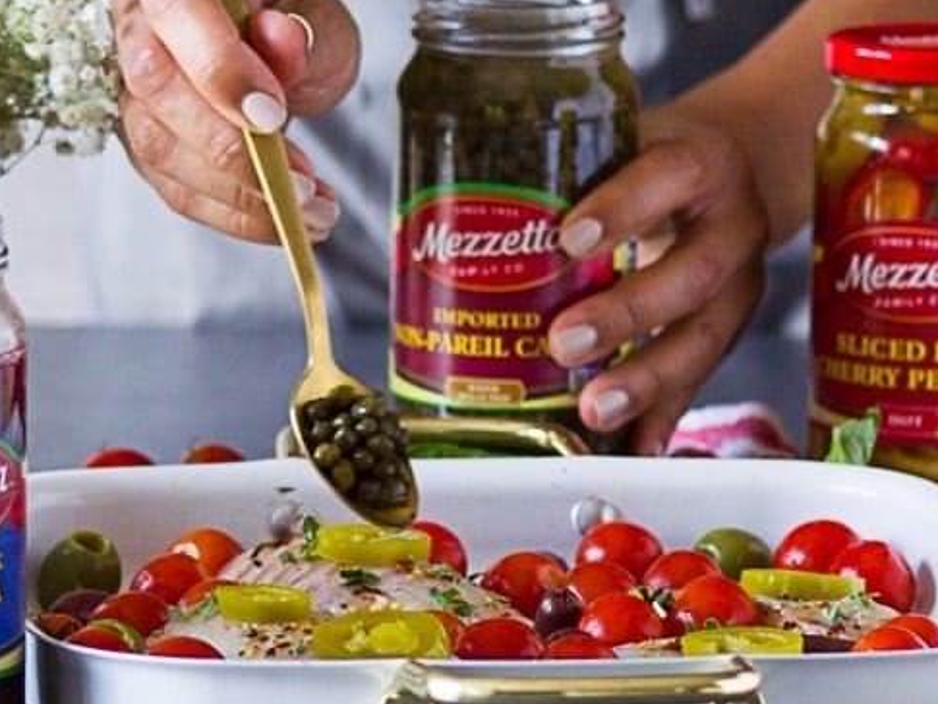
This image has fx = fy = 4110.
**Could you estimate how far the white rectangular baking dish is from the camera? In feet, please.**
Approximately 3.9 ft.

